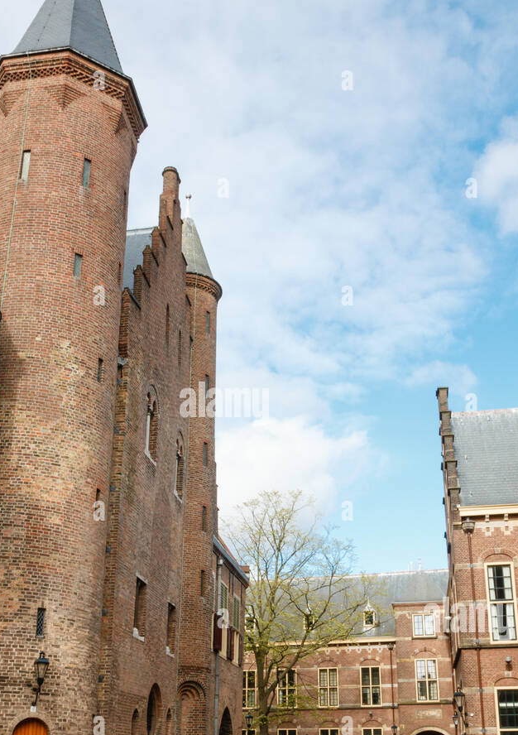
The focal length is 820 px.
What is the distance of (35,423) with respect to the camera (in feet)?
65.0

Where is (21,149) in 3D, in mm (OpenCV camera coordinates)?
(-6558, -5964, 23015)

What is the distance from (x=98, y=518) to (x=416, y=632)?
36.0m

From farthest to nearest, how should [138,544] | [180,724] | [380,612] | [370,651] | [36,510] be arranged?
[370,651] → [380,612] → [180,724] → [138,544] → [36,510]

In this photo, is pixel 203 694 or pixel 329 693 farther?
pixel 329 693

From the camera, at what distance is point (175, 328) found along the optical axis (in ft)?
98.4

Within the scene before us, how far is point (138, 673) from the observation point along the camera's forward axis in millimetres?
22777

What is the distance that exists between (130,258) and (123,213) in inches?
201

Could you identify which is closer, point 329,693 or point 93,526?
point 93,526

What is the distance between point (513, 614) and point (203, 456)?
507 inches

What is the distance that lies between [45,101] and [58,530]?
1214 centimetres

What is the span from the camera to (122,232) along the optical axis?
2433 centimetres

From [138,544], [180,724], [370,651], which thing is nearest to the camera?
[138,544]

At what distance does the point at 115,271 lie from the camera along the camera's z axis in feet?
76.6

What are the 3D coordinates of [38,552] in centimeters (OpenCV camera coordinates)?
(-516, 432, 1876)

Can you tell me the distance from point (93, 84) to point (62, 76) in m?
0.88

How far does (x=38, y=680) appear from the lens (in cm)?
1753

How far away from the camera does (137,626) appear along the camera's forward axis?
23.4 meters

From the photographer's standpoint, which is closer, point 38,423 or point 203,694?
point 38,423

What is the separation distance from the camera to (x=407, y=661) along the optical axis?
50673mm

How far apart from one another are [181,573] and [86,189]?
1393cm

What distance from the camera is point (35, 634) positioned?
59.6 feet

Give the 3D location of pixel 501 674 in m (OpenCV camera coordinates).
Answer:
(8.60, 10.92, 28.75)
